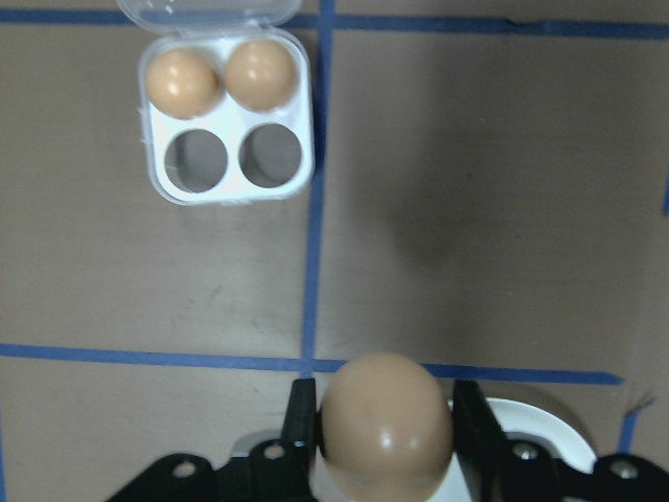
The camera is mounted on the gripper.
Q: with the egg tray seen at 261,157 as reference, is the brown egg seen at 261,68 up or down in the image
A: Up
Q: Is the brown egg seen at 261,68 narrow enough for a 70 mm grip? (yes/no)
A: Yes
